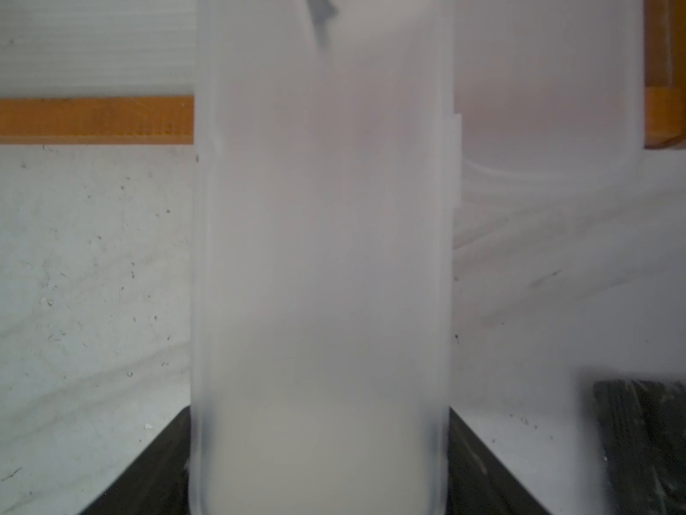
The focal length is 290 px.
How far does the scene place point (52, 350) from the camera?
0.470ft

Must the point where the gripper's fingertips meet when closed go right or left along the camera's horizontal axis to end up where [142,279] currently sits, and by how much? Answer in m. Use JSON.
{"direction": "left", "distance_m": 0.101}

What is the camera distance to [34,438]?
13.9 cm

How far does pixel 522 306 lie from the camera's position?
14.6 cm

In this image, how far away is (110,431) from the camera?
140mm

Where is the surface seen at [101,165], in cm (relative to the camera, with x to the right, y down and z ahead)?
(-13.7, -4.9, 15.2)

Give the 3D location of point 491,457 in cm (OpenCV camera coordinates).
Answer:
(3.7, 4.7, 7.6)

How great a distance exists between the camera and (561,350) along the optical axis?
14.4 cm

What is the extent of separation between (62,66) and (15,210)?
8.2cm

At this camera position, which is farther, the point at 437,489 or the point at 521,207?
the point at 521,207

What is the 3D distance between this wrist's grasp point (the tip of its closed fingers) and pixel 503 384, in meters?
0.10

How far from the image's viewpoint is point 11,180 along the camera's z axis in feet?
0.50

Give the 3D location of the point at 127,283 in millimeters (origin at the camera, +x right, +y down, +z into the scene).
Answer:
(-117, 13, 146)

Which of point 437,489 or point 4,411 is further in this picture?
point 4,411

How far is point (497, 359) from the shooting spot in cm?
14.4

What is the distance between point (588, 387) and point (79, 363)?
25.4 cm

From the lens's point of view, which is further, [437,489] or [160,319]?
[160,319]

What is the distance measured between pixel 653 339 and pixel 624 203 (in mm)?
60

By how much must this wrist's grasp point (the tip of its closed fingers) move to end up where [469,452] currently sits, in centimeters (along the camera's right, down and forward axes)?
(3.9, -0.5, -1.9)

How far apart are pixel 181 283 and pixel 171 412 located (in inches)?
2.42

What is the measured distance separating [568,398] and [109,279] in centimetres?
23.7

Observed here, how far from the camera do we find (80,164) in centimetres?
15.2

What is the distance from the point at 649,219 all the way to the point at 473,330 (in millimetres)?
96

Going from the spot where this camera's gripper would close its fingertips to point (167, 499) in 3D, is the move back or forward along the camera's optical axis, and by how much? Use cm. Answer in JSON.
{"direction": "back", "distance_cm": 2.6}

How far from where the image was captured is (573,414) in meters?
0.14
